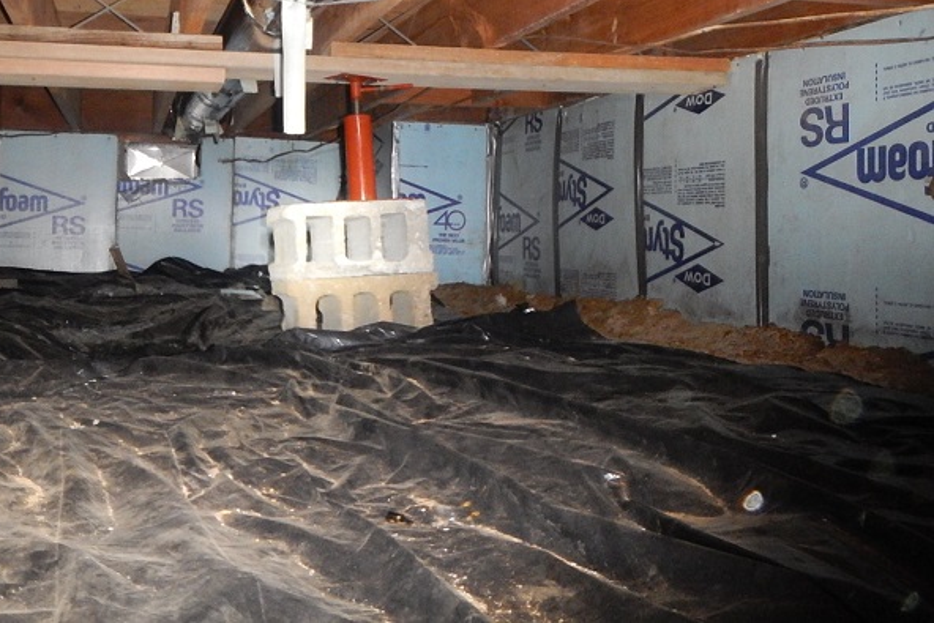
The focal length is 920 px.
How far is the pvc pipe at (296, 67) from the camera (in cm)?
204.0
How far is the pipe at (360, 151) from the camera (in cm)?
247.0
